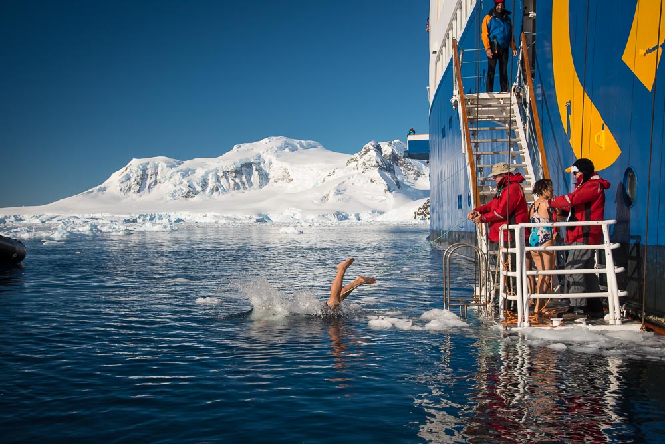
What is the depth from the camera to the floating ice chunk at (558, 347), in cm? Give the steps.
Edge pixels: (546, 347), (567, 347)
Real size across the line of sight ~ 24.2 cm
Size in pixels = 567 - 546 = 21 px
Focal length ~ 540 px
Depth = focal length * real size / size in pixels = 540 * 24.2 / 21 = 622.3 cm
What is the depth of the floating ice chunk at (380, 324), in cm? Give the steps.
Edge pixels: (368, 325), (391, 323)
Real size across the line of sight ~ 37.0 cm
Size in pixels = sqrt((391 - 368)**2 + (325 - 323)**2) = 23 px
Depth = focal length * real size / size in pixels = 540 * 37.0 / 23 = 868.7 cm
